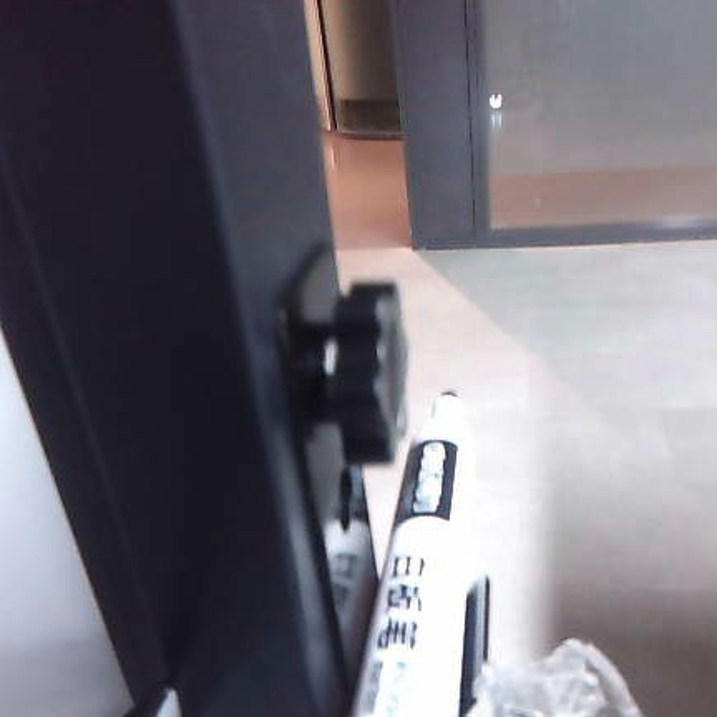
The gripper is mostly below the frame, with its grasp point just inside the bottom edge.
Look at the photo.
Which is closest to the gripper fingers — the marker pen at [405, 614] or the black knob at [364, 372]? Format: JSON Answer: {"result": "marker pen"}
